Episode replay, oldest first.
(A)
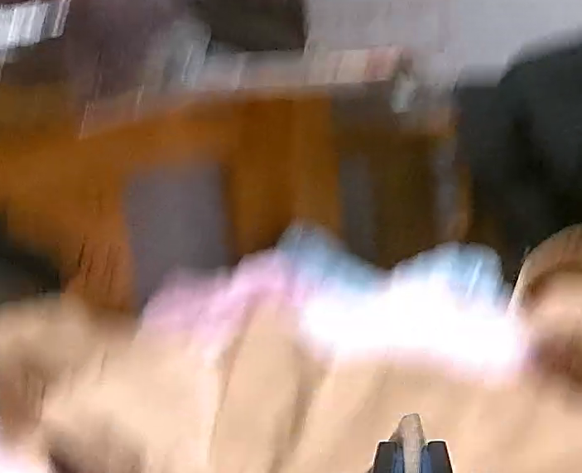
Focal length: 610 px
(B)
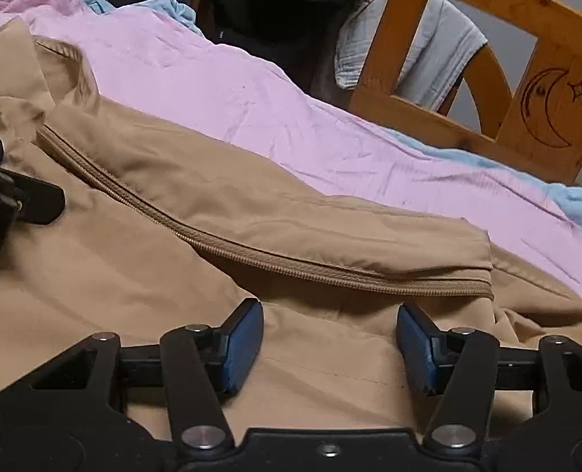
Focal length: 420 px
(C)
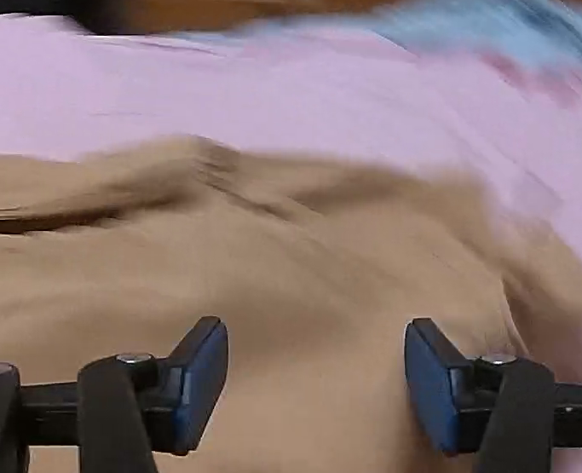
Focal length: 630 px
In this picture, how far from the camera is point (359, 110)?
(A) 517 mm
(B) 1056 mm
A

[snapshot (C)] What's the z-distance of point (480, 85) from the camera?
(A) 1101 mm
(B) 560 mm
B

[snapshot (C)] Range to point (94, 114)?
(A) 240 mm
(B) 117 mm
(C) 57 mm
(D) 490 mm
D

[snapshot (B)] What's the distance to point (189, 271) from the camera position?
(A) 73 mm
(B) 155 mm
B

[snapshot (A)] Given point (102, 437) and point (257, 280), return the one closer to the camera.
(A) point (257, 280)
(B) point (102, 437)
B

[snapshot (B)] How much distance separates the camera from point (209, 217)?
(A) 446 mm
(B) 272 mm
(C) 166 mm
C

